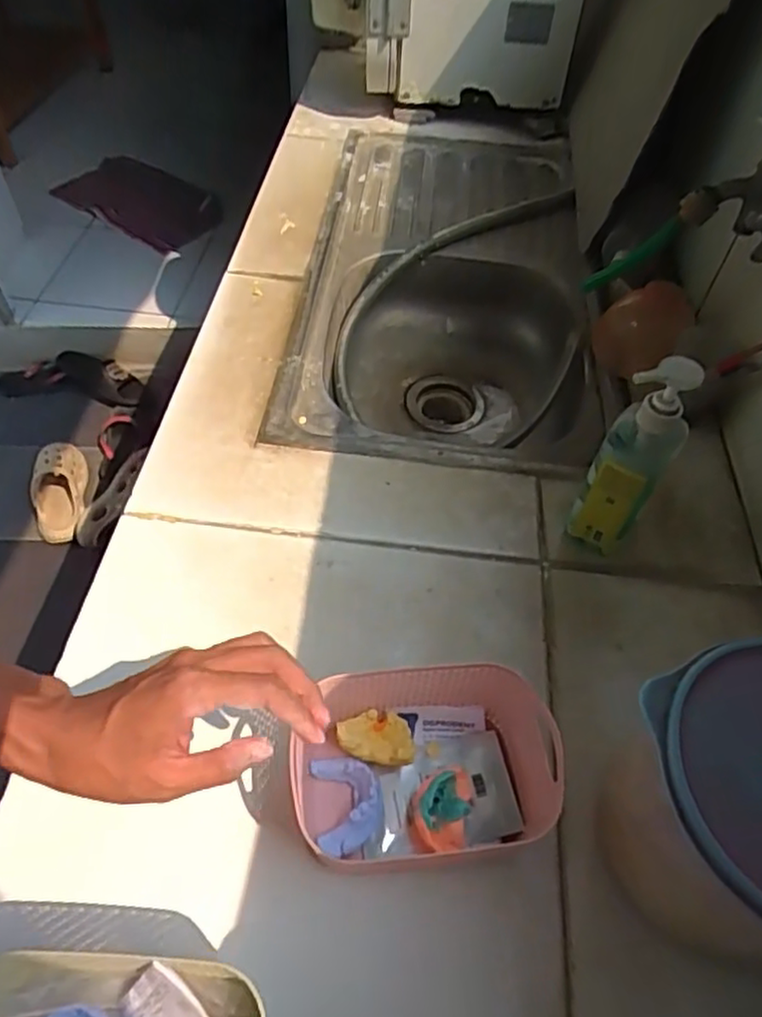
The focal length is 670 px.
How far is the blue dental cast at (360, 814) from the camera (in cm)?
47.1
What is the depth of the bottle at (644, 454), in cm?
57.0
